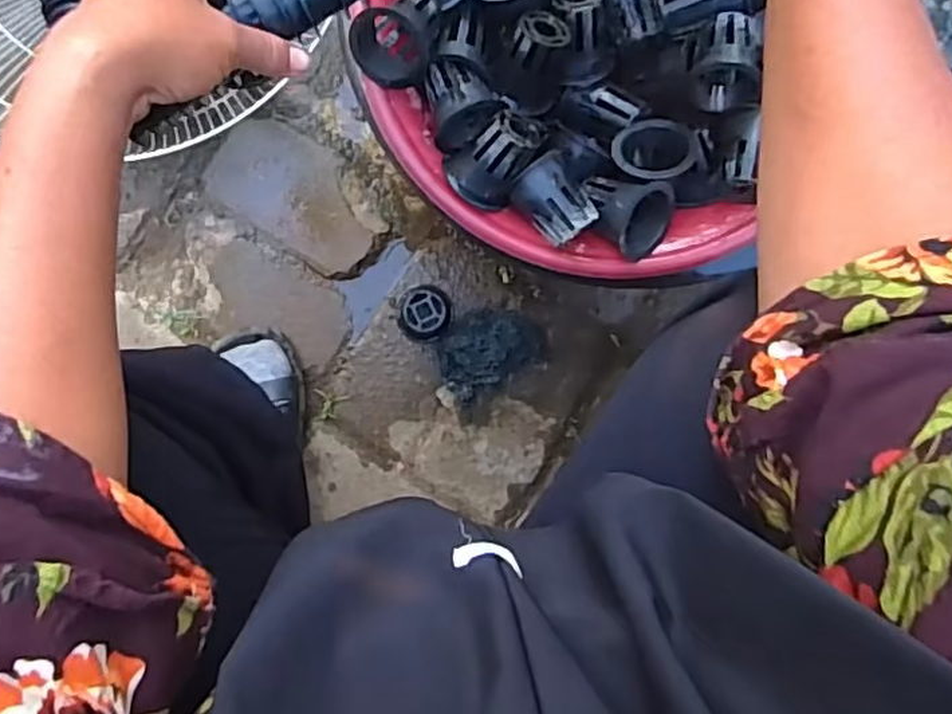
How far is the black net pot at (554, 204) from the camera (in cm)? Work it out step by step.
Edges: (528, 165), (580, 236)
True span ≈ 5.7 cm
Apparent span = sqrt((580 - 528)^2 + (236 - 165)^2) = 88 px
Focal length ≈ 750 px
Depth = focal length * true span / apparent span = 750 * 5.7 / 88 = 48.6 cm
